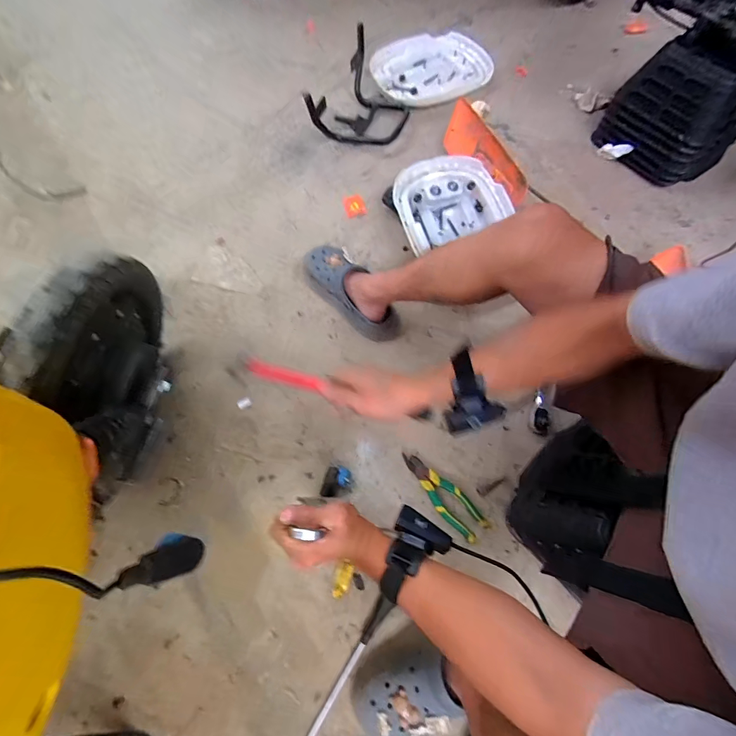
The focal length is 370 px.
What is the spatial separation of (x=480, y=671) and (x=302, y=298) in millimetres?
733

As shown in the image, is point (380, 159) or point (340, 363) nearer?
point (340, 363)

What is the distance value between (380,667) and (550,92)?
1.549m

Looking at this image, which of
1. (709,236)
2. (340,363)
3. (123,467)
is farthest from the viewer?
(709,236)

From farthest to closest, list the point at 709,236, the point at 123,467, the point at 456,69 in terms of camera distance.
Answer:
the point at 456,69 > the point at 709,236 > the point at 123,467

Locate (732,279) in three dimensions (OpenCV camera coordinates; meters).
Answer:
(0.248, -0.061, 0.249)

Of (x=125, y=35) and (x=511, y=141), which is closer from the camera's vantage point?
(x=511, y=141)

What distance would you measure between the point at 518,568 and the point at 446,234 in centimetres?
71.8

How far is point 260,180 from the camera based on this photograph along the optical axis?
0.973 m

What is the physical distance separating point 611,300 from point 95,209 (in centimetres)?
117.5

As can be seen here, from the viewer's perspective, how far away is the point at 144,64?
1.146 meters

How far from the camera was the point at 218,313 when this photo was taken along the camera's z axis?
0.839 meters

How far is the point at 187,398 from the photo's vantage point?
2.518 feet

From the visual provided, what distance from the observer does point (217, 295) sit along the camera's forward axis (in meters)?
0.856

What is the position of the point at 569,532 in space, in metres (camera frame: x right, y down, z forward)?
(0.290, 0.238, 0.526)

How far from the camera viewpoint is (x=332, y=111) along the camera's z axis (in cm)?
103.0

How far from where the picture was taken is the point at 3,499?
0.234 m

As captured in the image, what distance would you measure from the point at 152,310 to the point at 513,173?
2.941ft

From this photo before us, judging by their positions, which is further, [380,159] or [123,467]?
[380,159]

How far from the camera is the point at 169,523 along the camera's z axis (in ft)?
2.244

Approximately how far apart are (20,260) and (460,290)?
106.5 centimetres

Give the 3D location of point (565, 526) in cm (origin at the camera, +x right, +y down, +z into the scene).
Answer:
(28.8, 23.1, 53.3)

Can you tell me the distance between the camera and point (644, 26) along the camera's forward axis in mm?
1234
